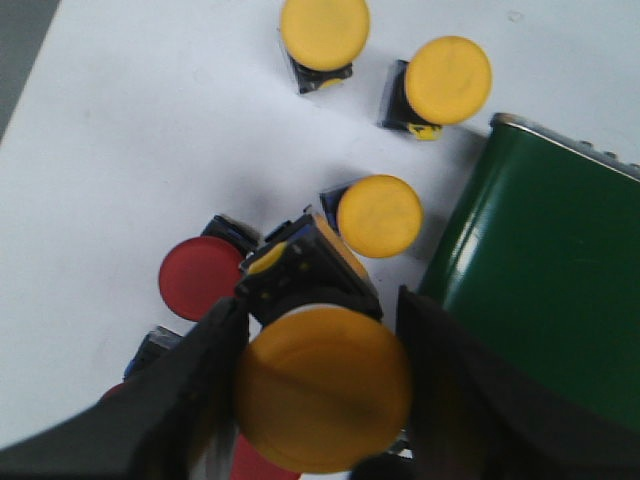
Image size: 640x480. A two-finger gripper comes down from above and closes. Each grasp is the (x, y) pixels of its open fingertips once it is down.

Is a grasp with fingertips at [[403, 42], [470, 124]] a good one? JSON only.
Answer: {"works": true}

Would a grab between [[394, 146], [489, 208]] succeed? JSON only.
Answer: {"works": false, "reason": "slips"}

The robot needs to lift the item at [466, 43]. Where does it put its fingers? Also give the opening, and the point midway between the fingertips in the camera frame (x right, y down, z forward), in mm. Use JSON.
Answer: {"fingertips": [[402, 33], [455, 145]], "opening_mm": 60, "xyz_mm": [54, -63, 244]}

